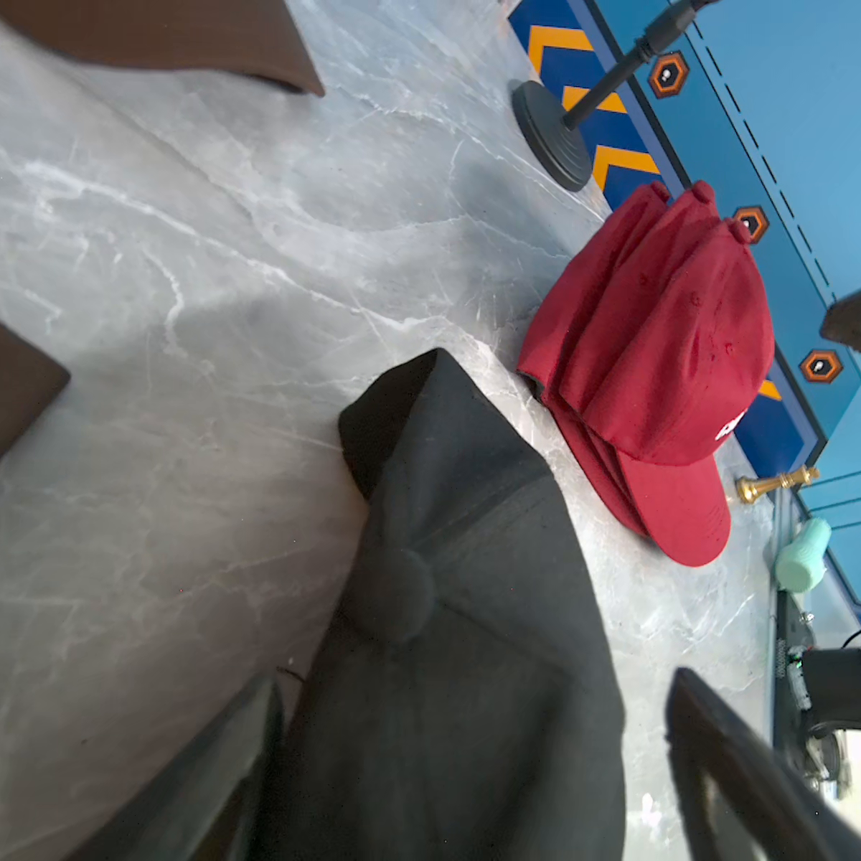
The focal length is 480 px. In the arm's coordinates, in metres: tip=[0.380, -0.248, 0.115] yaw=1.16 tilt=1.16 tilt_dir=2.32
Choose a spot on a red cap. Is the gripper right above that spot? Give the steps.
Red cap: pixel (645, 356)
Where the gripper would land: (271, 708)
Gap right in the picture ≈ 0.159 m
Gap up in the picture ≈ 0.176 m
Picture right, in the arm's axes = (cos(yaw), sin(yaw)) = (cos(1.16), sin(1.16)) = (0.399, 0.917)
Picture up, in the arm's axes = (-sin(yaw), cos(yaw)) = (-0.917, 0.399)
Move = gap right · picture right + gap up · picture up = 0.159 · (0.399, 0.917) + 0.176 · (-0.917, 0.399) = (-0.098, 0.216) m
Target = tip + move = (0.380, -0.248) + (-0.098, 0.216) = (0.282, -0.032) m
Length of the move = √((-0.098)² + 0.216²) = 0.237 m
Lined up (within 0.02 m)? 0.237 ≥ 0.02, so no
